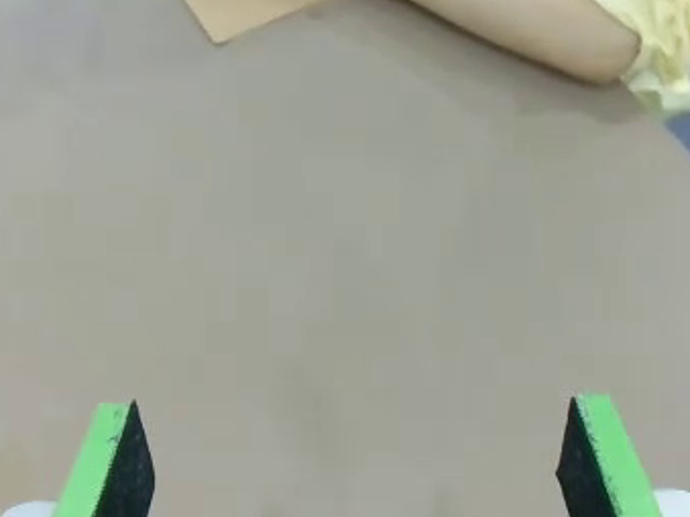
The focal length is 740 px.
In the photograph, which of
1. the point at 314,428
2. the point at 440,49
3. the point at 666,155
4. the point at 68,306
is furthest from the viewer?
the point at 440,49

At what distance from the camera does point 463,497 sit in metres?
0.453

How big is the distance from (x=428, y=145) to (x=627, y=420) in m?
0.253

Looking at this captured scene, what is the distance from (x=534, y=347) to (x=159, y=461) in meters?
0.262

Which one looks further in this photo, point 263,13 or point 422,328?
point 263,13

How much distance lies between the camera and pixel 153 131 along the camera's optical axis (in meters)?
0.566

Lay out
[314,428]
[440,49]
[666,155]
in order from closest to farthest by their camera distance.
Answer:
[314,428] → [666,155] → [440,49]

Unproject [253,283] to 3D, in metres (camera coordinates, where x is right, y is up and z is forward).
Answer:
(-0.064, -0.018, 0.514)

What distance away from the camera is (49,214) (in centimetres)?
53.5

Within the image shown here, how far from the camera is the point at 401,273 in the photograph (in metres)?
0.518

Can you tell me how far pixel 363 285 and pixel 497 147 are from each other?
15.7 centimetres

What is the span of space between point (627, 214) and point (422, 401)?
217 millimetres

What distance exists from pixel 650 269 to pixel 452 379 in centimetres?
17.4

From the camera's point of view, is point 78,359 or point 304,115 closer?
point 78,359

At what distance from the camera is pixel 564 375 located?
19.17 inches

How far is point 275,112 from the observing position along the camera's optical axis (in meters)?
0.575

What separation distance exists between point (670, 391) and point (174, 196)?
0.387 meters

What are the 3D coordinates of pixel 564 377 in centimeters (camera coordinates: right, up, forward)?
(14.9, -8.2, 48.6)

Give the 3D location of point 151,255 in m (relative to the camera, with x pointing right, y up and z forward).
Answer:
(-0.139, 0.001, 0.523)

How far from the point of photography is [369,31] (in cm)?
61.0

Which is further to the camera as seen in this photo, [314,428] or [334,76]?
[334,76]

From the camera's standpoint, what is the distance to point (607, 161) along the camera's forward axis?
1.831 feet

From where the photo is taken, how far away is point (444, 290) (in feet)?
1.684
